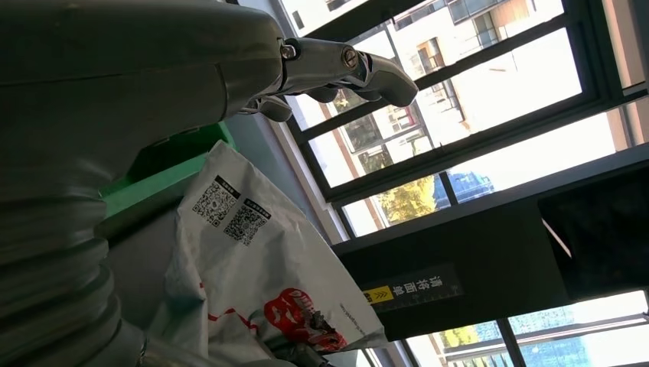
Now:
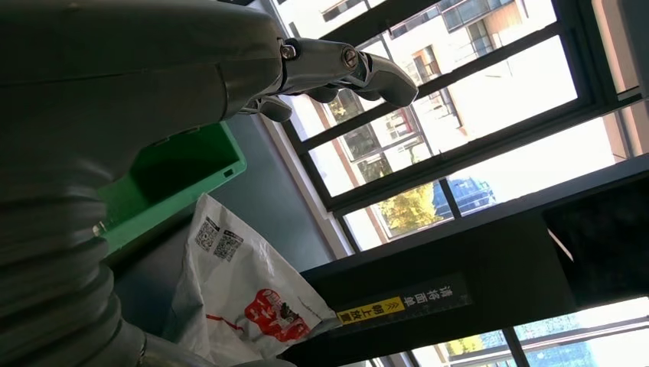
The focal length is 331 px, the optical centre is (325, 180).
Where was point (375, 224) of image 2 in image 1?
[374, 216]
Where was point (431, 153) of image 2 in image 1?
[432, 146]
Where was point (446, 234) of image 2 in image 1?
[438, 222]
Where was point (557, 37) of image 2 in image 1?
[564, 29]
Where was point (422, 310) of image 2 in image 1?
[412, 299]
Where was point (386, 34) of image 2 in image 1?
[391, 24]
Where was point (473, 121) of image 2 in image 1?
[475, 114]
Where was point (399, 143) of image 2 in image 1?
[401, 135]
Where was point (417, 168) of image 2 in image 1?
[418, 160]
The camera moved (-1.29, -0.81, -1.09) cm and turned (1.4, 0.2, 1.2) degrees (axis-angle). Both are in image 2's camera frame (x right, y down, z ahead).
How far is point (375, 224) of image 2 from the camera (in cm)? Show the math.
Match in image 1: (374, 216)
Lens distortion: small
Corrected for the turn = (374, 216) rotated by (-1.4, -0.2, -1.2) degrees = (374, 223)
Disparity in x = 374 − 375 = -1 px, too small to triangulate
Depth by eye ≈ 336.3 cm
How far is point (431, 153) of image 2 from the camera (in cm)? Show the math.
Match in image 1: (432, 146)
Lens distortion: small
Corrected for the turn = (432, 146) rotated by (-1.4, -0.2, -1.2) degrees = (430, 152)
Disparity in x = 430 − 431 = -1 px, too small to triangulate
Depth by eye ≈ 296.3 cm
